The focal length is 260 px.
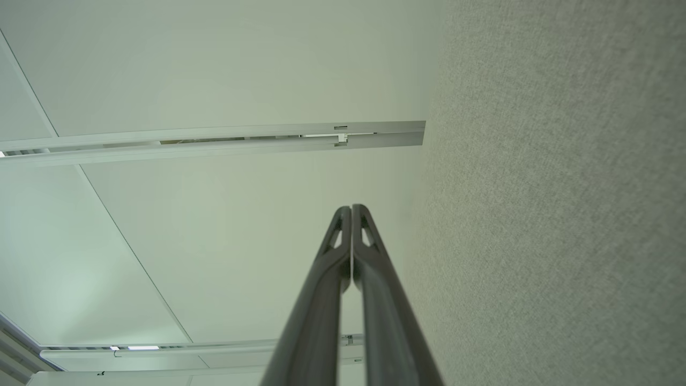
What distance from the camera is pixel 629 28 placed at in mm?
108

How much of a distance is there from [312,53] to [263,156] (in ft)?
1.00

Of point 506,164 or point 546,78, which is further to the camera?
point 506,164

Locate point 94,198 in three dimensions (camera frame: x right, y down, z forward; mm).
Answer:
(-783, 18, 799)

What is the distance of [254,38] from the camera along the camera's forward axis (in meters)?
0.59

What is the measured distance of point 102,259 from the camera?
0.94 metres

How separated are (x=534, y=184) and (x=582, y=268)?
0.06m

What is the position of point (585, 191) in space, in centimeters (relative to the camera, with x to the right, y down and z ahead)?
(12.5, -0.1, 13.5)

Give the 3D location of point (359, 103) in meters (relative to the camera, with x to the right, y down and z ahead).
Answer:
(0.040, -0.229, 0.677)

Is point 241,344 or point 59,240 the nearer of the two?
point 59,240

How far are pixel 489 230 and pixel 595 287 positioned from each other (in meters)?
0.09

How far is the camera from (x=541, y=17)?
0.16 metres

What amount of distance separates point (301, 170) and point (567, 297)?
701 millimetres

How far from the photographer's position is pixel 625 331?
0.12 metres

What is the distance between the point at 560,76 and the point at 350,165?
0.65 metres

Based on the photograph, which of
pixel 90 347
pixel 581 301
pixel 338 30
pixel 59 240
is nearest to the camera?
pixel 581 301

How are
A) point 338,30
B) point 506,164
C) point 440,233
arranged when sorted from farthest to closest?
1. point 338,30
2. point 440,233
3. point 506,164

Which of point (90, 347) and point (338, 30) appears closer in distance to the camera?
point (338, 30)

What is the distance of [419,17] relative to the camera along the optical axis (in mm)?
577

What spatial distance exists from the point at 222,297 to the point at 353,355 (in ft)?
2.24

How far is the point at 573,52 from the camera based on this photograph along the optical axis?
13.7 centimetres

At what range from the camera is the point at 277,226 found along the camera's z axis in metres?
0.91

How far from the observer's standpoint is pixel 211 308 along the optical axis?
3.756 ft
